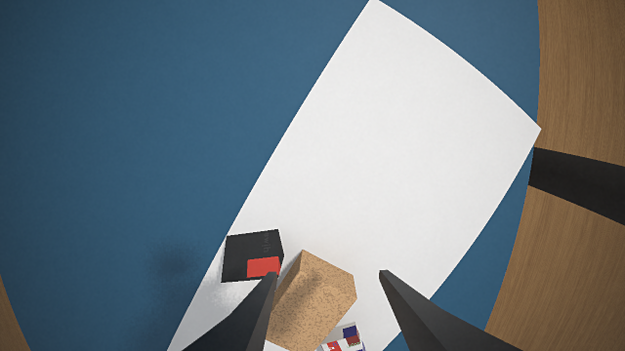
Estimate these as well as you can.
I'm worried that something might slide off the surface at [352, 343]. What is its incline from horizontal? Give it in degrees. 0 deg
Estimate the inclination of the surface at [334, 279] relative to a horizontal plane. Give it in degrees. 90 deg
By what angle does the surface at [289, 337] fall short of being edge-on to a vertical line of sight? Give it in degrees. 90 deg
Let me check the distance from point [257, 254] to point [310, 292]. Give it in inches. 2.3 inches
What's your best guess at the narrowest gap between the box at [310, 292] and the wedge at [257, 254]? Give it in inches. 0.5 inches
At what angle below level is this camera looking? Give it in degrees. 79 deg
